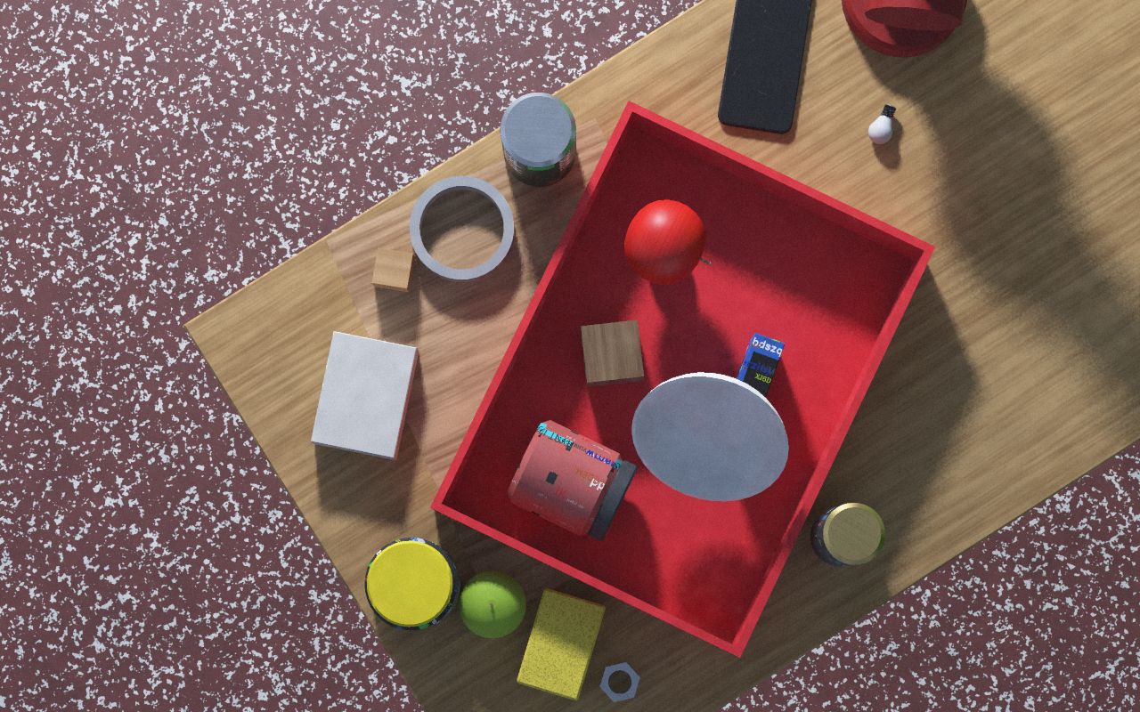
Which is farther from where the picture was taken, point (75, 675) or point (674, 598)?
point (75, 675)

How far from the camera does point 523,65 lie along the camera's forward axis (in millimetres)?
3428

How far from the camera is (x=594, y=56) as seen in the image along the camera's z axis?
11.250 ft

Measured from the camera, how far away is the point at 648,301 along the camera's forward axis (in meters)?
2.481

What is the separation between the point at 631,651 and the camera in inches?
96.72

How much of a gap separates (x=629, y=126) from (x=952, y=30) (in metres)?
0.304

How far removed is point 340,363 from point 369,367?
0.026 metres

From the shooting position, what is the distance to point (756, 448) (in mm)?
2398

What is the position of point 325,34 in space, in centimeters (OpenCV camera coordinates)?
(-30.6, -40.3, 343.2)

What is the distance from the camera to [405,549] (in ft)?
7.762

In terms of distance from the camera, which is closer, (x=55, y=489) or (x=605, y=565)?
(x=605, y=565)

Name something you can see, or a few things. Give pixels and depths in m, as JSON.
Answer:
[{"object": "nut", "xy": [630, 691], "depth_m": 2.437}, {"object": "can", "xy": [848, 535], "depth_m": 2.332}]

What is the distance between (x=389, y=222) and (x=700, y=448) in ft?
1.158

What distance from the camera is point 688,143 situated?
8.028ft

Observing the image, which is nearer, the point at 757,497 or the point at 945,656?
the point at 757,497

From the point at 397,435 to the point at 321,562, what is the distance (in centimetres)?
96.7

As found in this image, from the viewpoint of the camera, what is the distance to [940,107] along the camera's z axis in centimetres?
250.0

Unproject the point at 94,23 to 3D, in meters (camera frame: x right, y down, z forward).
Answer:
(-0.595, -0.417, 3.433)
